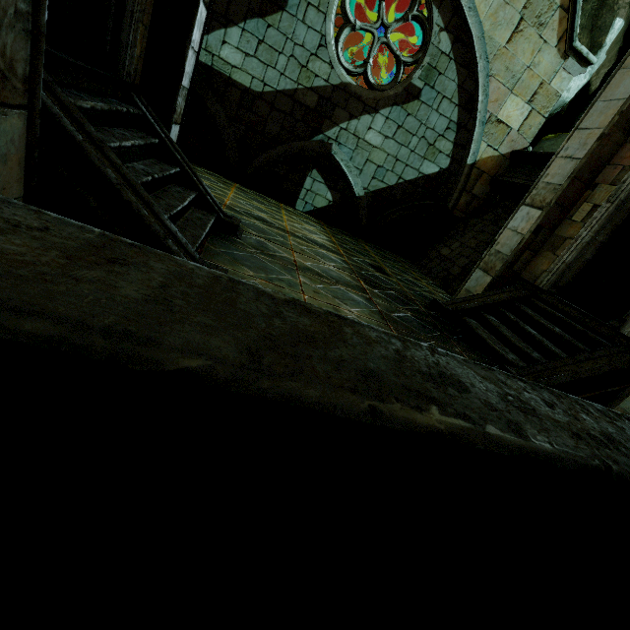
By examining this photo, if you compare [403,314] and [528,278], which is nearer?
[403,314]

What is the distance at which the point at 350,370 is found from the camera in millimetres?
1205

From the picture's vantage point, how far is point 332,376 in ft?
3.66

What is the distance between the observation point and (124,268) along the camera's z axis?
44.1 inches

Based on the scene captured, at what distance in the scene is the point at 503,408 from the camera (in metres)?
1.54

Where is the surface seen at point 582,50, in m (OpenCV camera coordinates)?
(7.58, -7.49, 8.93)

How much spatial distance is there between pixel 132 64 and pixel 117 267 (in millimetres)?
4365

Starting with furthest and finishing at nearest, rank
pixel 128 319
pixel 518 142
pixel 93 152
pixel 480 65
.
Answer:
pixel 518 142 → pixel 480 65 → pixel 93 152 → pixel 128 319

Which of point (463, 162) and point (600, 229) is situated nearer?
point (600, 229)

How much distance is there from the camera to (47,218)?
118 centimetres

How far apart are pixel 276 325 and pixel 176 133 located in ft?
18.8

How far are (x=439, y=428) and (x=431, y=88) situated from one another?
35.7ft

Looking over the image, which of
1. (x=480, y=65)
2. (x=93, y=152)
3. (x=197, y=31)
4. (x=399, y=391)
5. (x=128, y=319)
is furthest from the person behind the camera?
(x=480, y=65)

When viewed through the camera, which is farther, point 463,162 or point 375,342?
point 463,162

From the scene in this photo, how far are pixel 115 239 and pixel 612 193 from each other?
8147 millimetres

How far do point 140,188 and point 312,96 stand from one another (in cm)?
778

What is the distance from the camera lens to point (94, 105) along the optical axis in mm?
3002

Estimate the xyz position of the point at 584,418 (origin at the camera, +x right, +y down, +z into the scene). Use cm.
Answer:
(165, 64, 193)

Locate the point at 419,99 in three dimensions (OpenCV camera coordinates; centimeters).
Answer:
(304, -623, 912)

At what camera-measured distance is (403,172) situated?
10055 mm

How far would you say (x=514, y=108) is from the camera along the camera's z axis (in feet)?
31.3

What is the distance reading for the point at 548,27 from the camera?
8641mm

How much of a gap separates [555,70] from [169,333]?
521 inches
